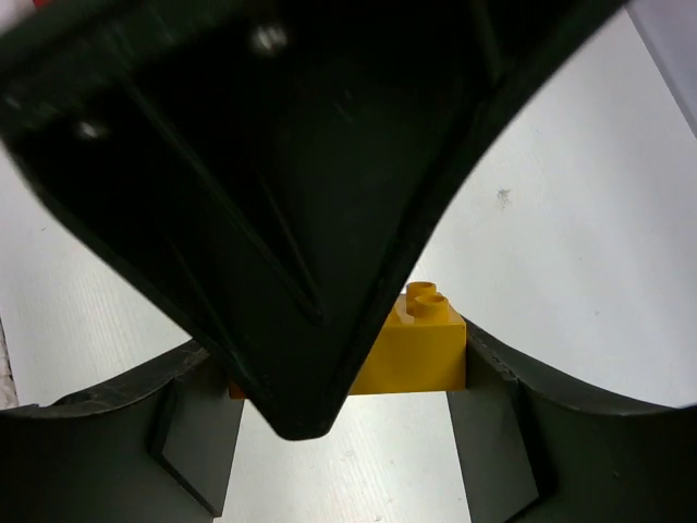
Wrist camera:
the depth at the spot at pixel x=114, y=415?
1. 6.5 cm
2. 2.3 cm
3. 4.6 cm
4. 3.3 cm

1. 6.5 cm

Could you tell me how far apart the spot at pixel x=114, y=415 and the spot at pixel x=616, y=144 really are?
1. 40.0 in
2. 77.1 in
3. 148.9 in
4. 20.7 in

4. 20.7 in

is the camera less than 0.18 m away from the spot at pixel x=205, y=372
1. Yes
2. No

1. Yes

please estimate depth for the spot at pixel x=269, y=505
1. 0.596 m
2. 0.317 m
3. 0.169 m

2. 0.317 m

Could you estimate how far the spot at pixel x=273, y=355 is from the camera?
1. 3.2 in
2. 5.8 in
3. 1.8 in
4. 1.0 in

1. 3.2 in

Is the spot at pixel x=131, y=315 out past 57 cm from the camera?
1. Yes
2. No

2. No

